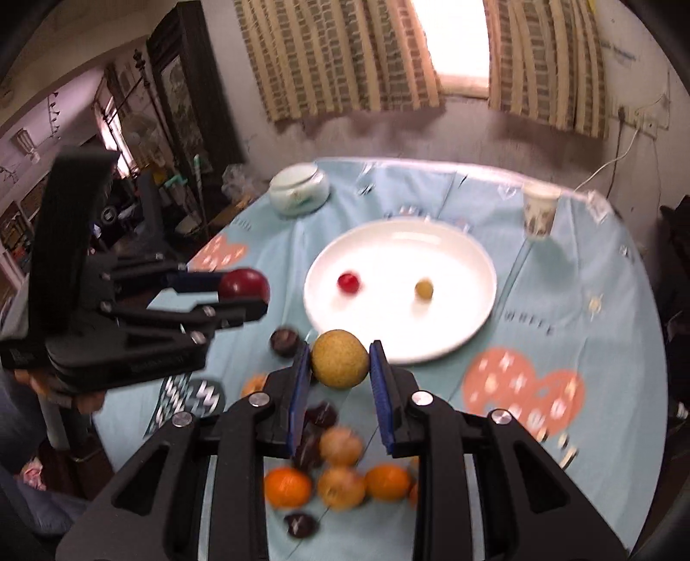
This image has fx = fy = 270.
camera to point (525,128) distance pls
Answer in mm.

706 mm or so.

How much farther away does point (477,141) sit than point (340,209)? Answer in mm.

324 mm farther.

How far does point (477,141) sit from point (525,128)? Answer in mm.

220 mm or so.

